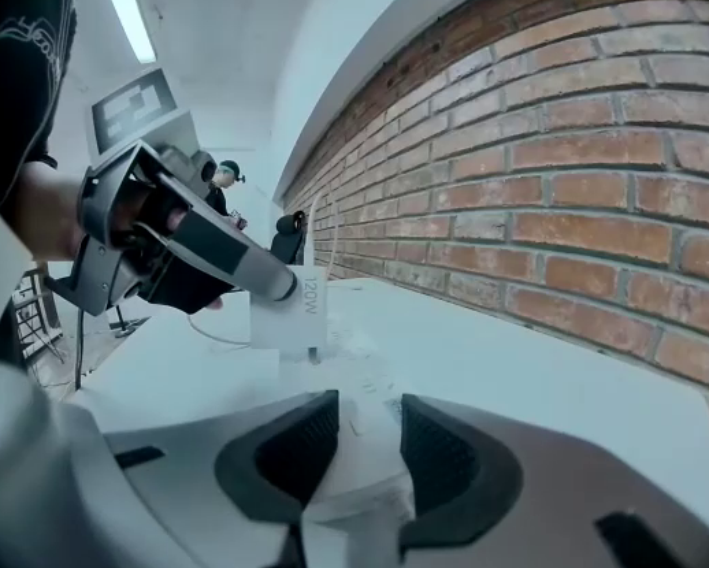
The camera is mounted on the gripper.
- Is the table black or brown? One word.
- White
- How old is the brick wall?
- The photo can't show how old the brick wall is.
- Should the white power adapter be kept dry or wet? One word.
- Dry
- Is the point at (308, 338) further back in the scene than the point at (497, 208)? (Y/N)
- N
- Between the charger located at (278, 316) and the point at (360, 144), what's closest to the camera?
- the charger located at (278, 316)
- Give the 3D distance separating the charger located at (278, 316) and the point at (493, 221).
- 36.3 centimeters
